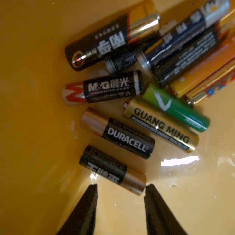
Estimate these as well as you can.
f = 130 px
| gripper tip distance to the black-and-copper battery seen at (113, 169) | 2 centimeters. |
